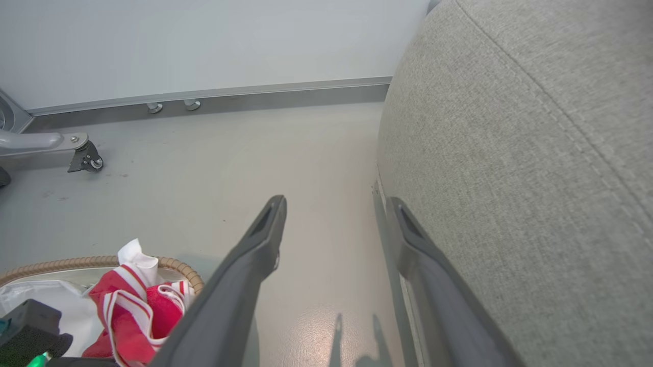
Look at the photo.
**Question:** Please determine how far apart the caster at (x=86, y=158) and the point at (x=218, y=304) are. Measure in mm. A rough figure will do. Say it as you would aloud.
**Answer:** Six hundred forty-eight millimetres.

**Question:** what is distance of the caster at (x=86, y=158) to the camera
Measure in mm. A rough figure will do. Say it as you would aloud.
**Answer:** Five hundred millimetres.

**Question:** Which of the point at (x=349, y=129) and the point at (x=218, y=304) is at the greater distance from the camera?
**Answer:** The point at (x=349, y=129).

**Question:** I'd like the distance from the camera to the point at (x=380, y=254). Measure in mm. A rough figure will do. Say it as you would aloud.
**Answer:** Four hundred one millimetres.

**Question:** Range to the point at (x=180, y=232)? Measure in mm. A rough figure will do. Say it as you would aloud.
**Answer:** Four hundred forty-three millimetres.

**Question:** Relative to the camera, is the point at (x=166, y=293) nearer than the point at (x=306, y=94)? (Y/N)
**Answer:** Y.

